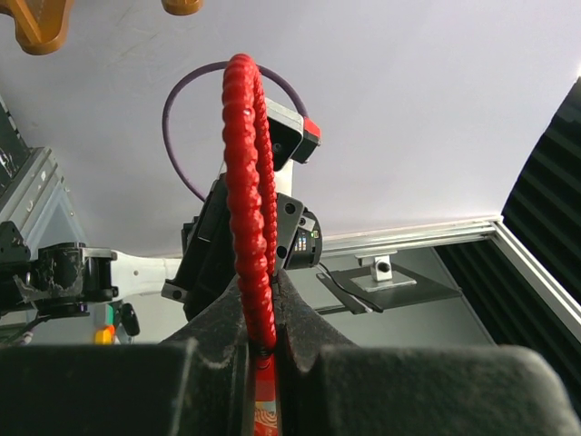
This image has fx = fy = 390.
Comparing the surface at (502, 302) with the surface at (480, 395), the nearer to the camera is the surface at (480, 395).
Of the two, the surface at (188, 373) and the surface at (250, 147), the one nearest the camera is the surface at (188, 373).
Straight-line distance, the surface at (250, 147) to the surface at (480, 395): five centimetres.
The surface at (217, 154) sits seventy-three centimetres from the camera.
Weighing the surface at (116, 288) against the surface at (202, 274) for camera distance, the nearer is the surface at (202, 274).
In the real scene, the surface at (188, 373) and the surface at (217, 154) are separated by seventy-two centimetres, point to point.
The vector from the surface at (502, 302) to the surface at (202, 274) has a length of three hundred thirty-three centimetres.
